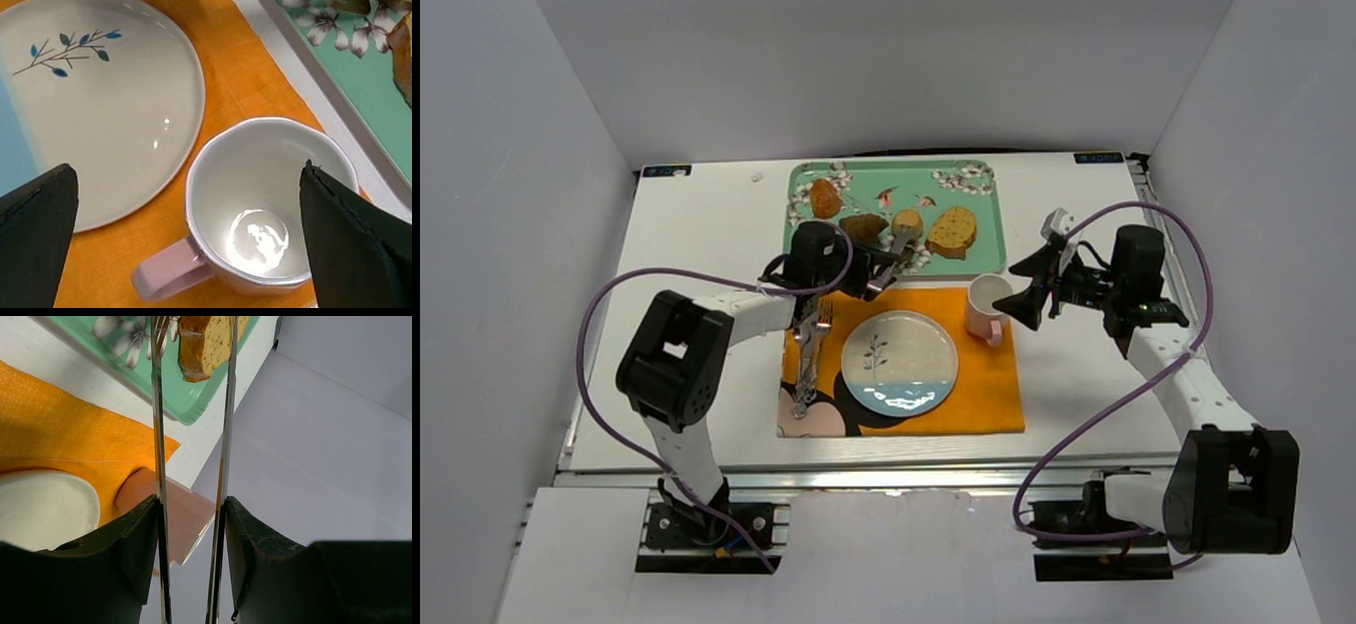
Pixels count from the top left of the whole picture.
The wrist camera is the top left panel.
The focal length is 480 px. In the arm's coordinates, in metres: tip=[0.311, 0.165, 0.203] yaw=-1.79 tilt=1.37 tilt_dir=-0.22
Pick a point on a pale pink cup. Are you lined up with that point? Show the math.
Pale pink cup: at (262, 203)
Where the gripper would land if it went straight down: (195, 235)
Error right in the image ≈ 0.041 m
Error up in the image ≈ 0.043 m
Image right, in the arm's axes = (cos(yaw), sin(yaw)) = (cos(-1.79), sin(-1.79)) = (-0.217, -0.976)
Image up, in the arm's axes = (-sin(yaw), cos(yaw)) = (0.976, -0.217)
Move = error right × image right + error up × image up = 0.041 × (-0.217, -0.976) + 0.043 × (0.976, -0.217) = (0.033, -0.049) m
Goal = tip + move = (0.311, 0.165) + (0.033, -0.049) = (0.344, 0.116) m
Distance to move = √(0.033² + (-0.049)²) = 0.059 m
Lined up (within 0.02 m)? 0.059 ≥ 0.02, so no
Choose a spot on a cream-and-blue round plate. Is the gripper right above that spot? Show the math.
Cream-and-blue round plate: at (64, 105)
Where the gripper would land if it went straight down: (195, 235)
Error right in the image ≈ -0.106 m
Error up in the image ≈ 0.126 m
Image right, in the arm's axes = (cos(yaw), sin(yaw)) = (cos(-1.79), sin(-1.79)) = (-0.217, -0.976)
Image up, in the arm's axes = (-sin(yaw), cos(yaw)) = (0.976, -0.217)
Move = error right × image right + error up × image up = -0.106 × (-0.217, -0.976) + 0.126 × (0.976, -0.217) = (0.146, 0.076) m
Goal = tip + move = (0.311, 0.165) + (0.146, 0.076) = (0.457, 0.241) m
Distance to move = √(0.146² + 0.076²) = 0.165 m
Lined up (within 0.02 m)? 0.165 ≥ 0.02, so no
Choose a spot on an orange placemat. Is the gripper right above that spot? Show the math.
Orange placemat: at (244, 69)
Where the gripper would land if it went straight down: (195, 235)
Error right in the image ≈ 0.033 m
Error up in the image ≈ 0.156 m
Image right, in the arm's axes = (cos(yaw), sin(yaw)) = (cos(-1.79), sin(-1.79)) = (-0.217, -0.976)
Image up, in the arm's axes = (-sin(yaw), cos(yaw)) = (0.976, -0.217)
Move = error right × image right + error up × image up = 0.033 × (-0.217, -0.976) + 0.156 × (0.976, -0.217) = (0.145, -0.066) m
Goal = tip + move = (0.311, 0.165) + (0.145, -0.066) = (0.456, 0.099) m
Distance to move = √(0.145² + (-0.066)²) = 0.159 m
Lined up (within 0.02 m)? 0.159 ≥ 0.02, so no
